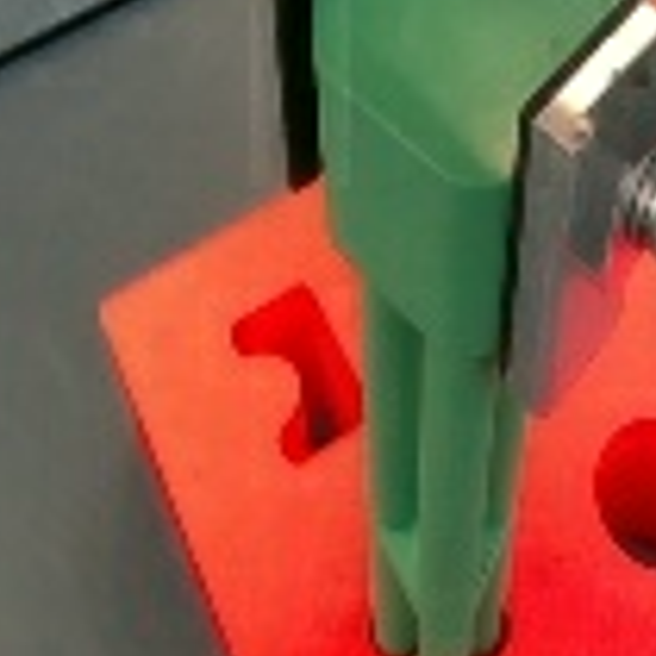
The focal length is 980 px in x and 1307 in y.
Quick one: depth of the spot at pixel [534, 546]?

9.6 in

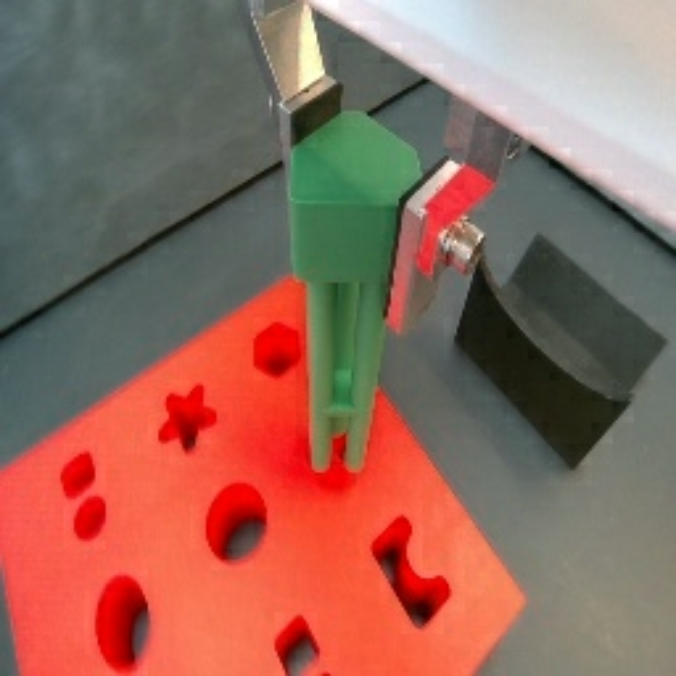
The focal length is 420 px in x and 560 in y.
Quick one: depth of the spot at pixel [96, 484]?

9.9 in

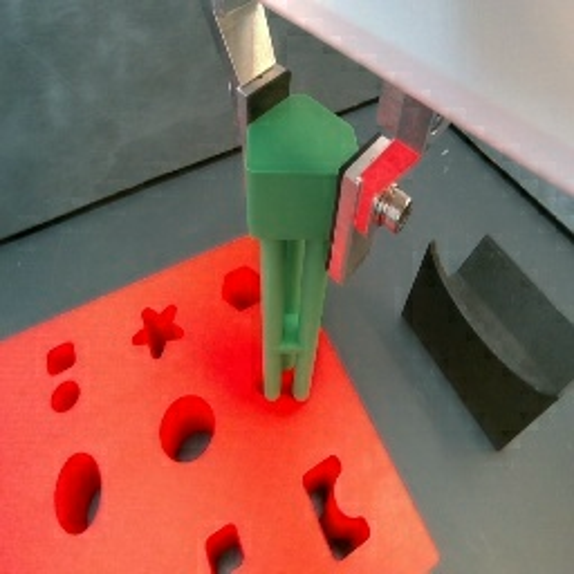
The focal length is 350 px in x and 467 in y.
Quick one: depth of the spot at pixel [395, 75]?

2.8 in

